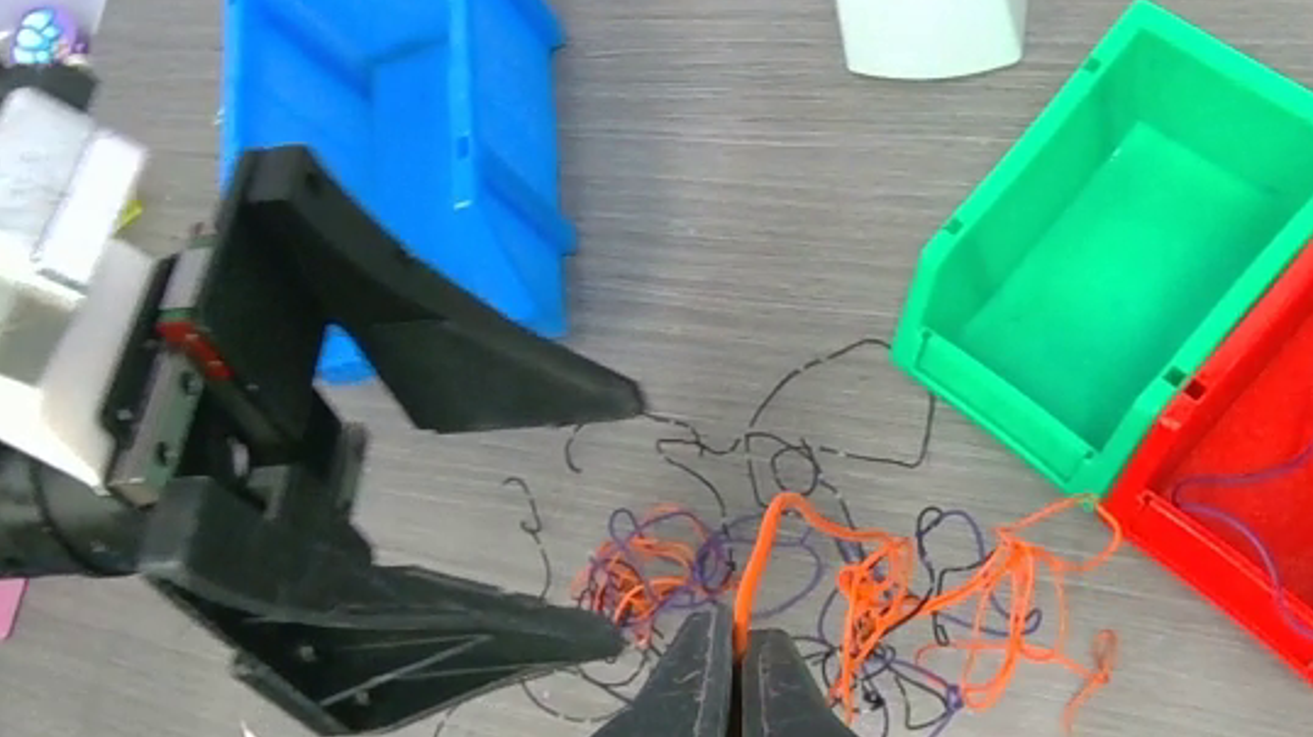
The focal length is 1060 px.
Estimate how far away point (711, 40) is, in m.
0.601
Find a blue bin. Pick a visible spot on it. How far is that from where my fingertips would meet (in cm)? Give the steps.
Where the fingertips would meet: pixel (736, 636), depth ≈ 14.9 cm
Blue bin: pixel (396, 35), depth ≈ 64.7 cm
Forward = object depth - fingertip depth = 64.7 - 14.9 = 49.8 cm
Right of the fingertips ≈ -22.0 cm
Down from the fingertips ≈ -31.4 cm
Straight-line distance = √(forward² + right² + down²) = √(49.8² + (-22.0)² + (-31.4)²) = 62.8 cm
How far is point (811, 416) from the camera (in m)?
0.542
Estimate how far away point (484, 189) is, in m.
0.508
